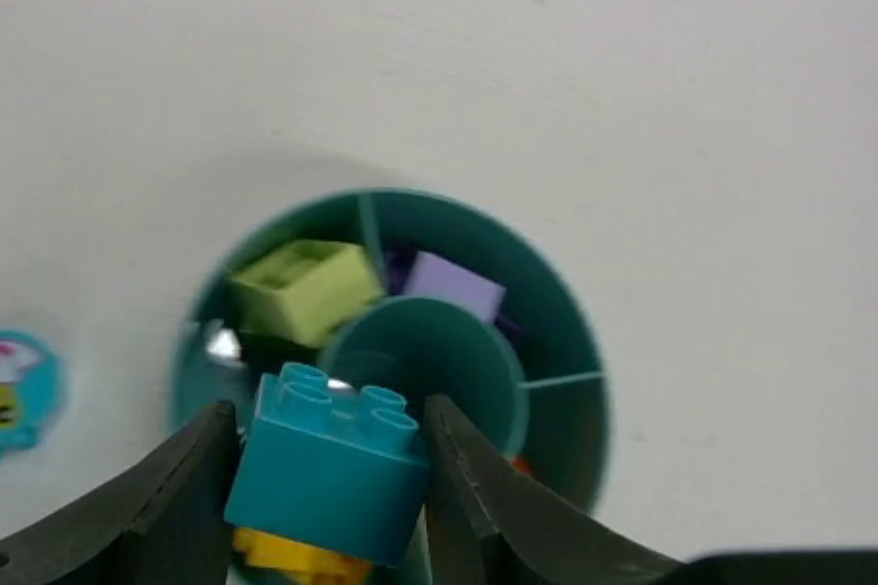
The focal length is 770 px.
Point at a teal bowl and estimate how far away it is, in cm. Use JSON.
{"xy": [396, 348], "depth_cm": 26.9}
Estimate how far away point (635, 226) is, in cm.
38.9
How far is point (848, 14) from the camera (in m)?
0.454
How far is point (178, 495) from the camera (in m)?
0.096
